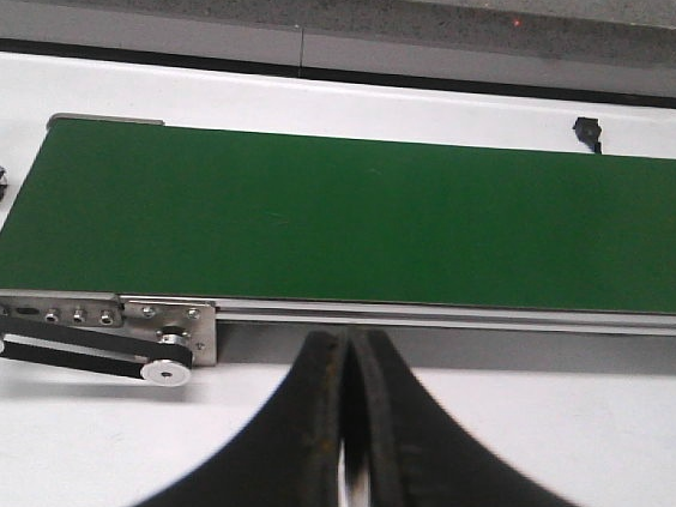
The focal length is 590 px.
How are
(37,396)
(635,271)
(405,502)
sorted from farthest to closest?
(635,271) → (37,396) → (405,502)

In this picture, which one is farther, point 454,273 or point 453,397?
point 453,397

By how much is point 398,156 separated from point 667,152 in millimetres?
323

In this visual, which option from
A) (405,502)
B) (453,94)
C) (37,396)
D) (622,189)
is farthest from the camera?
(453,94)

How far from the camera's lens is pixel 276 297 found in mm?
335

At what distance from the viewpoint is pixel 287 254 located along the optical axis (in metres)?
0.357

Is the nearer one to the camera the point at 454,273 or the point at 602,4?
the point at 454,273

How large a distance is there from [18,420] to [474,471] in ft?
1.140

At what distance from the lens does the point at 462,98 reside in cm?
60.5

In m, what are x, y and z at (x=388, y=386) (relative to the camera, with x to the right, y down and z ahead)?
(0.008, 0.020, 0.090)

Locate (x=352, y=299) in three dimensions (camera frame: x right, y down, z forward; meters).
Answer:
(0.009, 0.026, 0.340)

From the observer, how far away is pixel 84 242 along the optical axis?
34.6cm

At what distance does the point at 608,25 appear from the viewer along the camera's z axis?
551mm

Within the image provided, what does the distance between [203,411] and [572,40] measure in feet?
1.565

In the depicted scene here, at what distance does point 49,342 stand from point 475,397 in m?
0.256

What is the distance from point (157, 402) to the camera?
14.19 inches

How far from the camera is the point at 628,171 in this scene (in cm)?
44.4

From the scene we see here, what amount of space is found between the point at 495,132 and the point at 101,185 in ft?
1.220

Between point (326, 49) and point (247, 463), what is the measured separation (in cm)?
55.7

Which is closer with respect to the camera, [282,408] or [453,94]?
[282,408]

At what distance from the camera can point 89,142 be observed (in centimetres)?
40.1

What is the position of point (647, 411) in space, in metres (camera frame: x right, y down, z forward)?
(0.205, 0.105, 0.393)

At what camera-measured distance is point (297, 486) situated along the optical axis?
0.063 m
